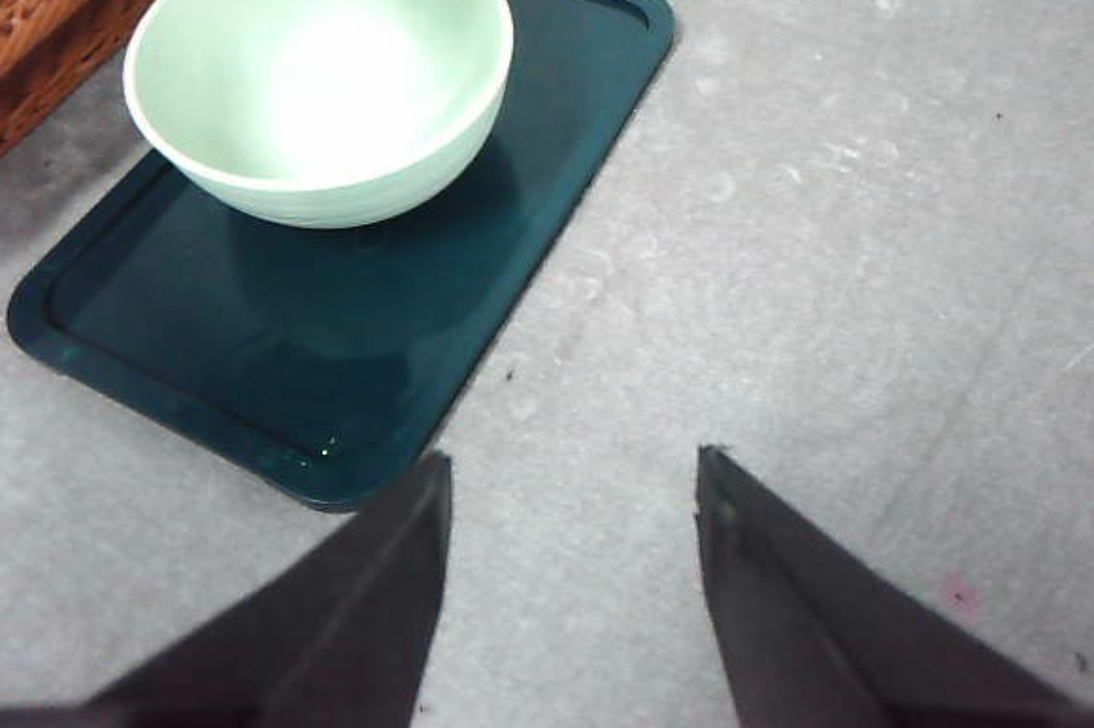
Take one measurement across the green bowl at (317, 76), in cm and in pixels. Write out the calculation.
Real size ~ 12.6 cm
Opposite edges: (125, 74), (506, 74)
Size in pixels = 506 - 125 = 381 px
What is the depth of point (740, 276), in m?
0.323
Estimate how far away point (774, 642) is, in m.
0.089
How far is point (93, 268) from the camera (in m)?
0.320
